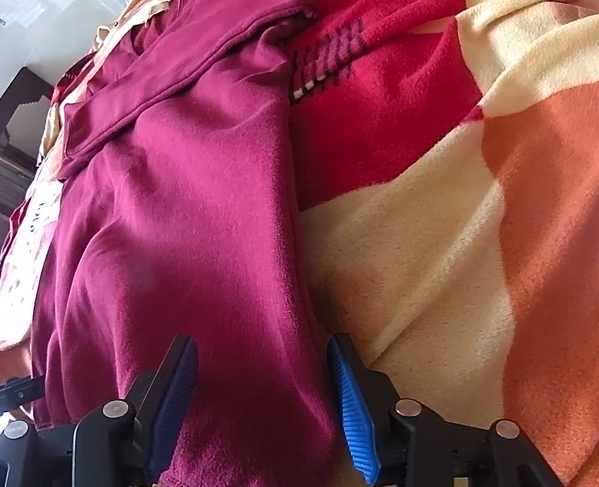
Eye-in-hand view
measured depth of the point at (505, 72): 0.143 meters.
depth reading for the point at (98, 465): 0.050 meters.
which farther the point at (509, 147) vs the point at (180, 206): The point at (180, 206).
camera depth of the point at (362, 333): 0.121 meters.
the point at (488, 56) observed depth: 0.156 meters.
straight-line distance the point at (509, 147) to the point at (98, 465): 0.179 meters.
the point at (335, 165) distance from lens: 0.165 meters.
